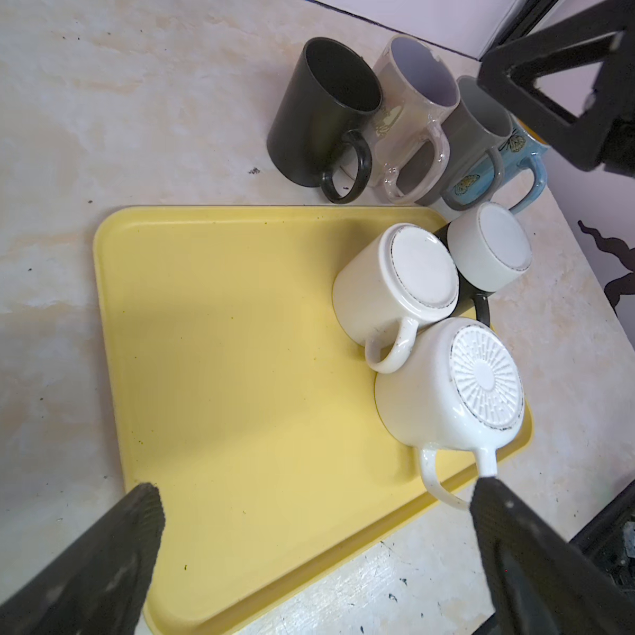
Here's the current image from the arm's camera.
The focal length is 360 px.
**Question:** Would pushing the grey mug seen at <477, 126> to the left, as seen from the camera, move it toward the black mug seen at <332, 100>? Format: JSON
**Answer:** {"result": "yes"}

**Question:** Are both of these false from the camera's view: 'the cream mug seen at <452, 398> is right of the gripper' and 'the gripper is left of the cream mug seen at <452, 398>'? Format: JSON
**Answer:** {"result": "no"}

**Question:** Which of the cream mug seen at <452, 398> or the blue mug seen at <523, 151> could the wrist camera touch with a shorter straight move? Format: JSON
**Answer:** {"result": "the cream mug"}

